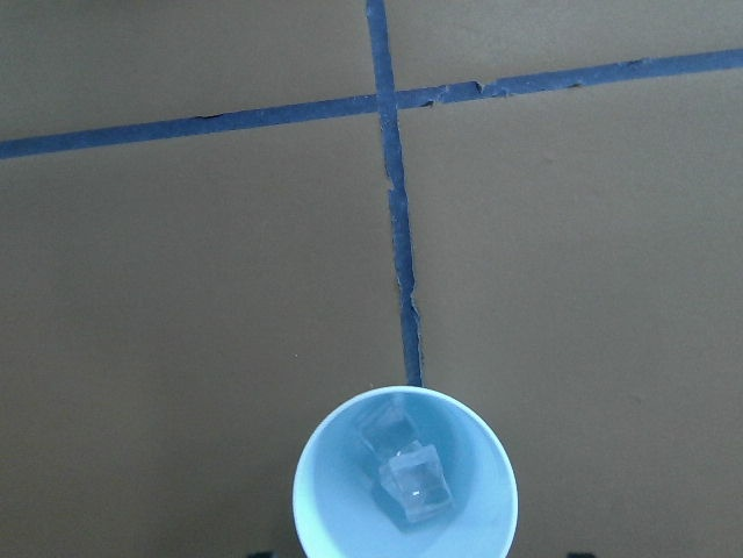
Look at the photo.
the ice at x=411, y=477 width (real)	27mm
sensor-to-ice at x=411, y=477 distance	258mm
